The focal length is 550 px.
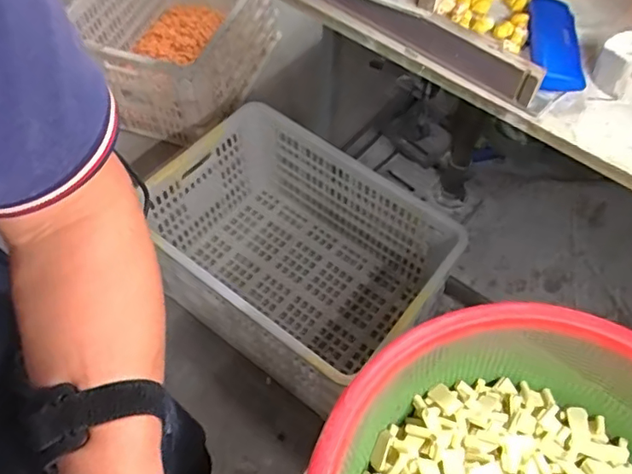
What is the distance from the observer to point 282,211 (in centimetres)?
148.0

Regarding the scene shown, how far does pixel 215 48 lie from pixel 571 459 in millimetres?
1260

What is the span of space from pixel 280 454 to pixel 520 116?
0.863m

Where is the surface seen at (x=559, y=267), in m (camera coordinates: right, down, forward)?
(0.625, 0.078, 1.363)

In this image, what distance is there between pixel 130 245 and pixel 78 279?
36mm

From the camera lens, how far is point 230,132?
128.9 centimetres

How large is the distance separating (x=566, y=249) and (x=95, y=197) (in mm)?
1270

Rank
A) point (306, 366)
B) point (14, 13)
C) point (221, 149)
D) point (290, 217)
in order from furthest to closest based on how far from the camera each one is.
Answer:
point (290, 217), point (221, 149), point (306, 366), point (14, 13)

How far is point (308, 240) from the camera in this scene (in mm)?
1428

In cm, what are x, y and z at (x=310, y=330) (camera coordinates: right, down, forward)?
(-1.3, 22.1, 129.6)

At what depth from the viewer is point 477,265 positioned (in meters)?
1.425

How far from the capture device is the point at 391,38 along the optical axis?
0.650 metres

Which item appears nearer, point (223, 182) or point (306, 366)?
point (306, 366)

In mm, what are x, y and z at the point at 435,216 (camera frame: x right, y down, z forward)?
(249, -44, 1122)

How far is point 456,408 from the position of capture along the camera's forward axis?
57.4cm

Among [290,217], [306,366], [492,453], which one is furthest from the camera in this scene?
[290,217]

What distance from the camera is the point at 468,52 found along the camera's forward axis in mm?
592

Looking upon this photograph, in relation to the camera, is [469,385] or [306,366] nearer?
[469,385]

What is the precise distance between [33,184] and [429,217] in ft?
3.057

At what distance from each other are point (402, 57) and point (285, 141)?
0.676 meters

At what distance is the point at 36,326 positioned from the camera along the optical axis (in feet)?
1.033

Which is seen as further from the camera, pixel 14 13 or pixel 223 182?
pixel 223 182

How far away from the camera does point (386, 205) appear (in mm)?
1209
